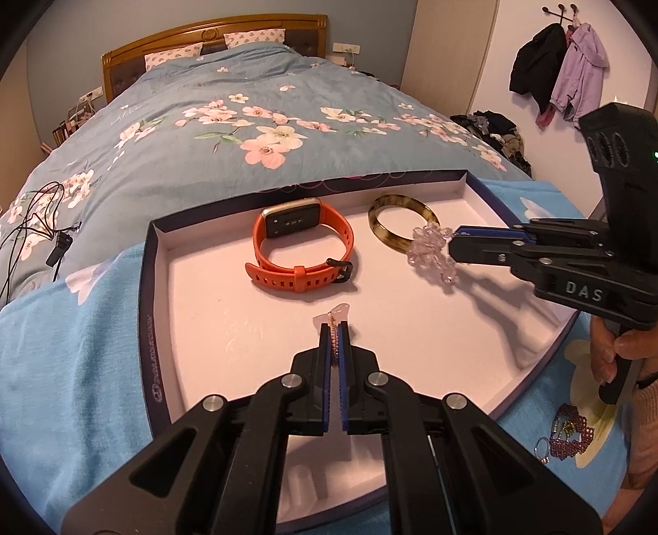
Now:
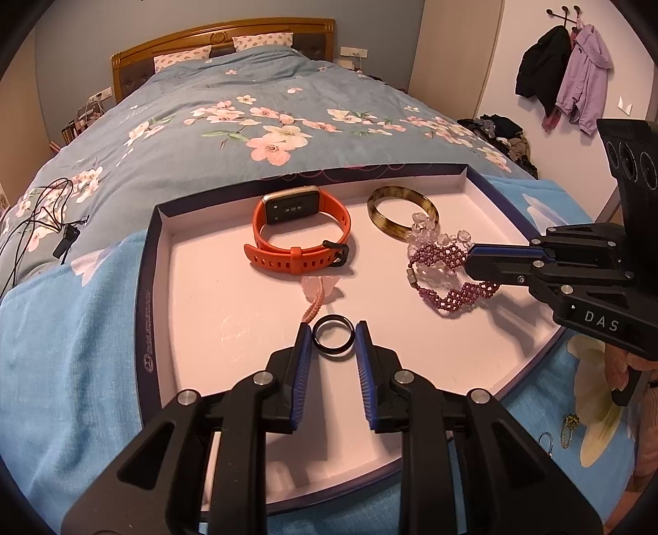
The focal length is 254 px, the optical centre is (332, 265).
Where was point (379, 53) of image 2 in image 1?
[371, 49]
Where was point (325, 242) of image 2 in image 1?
[329, 260]
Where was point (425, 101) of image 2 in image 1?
[418, 98]
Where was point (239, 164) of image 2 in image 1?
[234, 168]
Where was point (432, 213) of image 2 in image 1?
[432, 222]
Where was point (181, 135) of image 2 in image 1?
[173, 137]
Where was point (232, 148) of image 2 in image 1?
[226, 151]
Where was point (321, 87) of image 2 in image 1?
[314, 85]
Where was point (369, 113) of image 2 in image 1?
[362, 111]
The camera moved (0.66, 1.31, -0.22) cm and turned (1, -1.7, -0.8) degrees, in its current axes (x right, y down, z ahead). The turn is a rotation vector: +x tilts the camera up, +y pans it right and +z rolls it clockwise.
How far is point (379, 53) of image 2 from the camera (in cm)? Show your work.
In image 1: (371, 49)
Lens distortion: too large to triangulate
Depth by eye ≈ 166.5 cm
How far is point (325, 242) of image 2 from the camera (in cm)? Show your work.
In image 1: (329, 260)
Lens distortion: small
Corrected for the turn = (329, 260) rotated by (-1, 1.7, 0.8) degrees = (337, 264)
Disparity in y = 264 - 242 = 22 px
Pixels from centre = 264 - 265 = -1 px
Depth = (focal length · move down - pixels from centre · move ahead) / disparity = (254 · 1.31 - (-1) · (-0.22)) / 22 = (332.74 - 0.22) / 22 = 332.52 / 22 = 15.1 cm
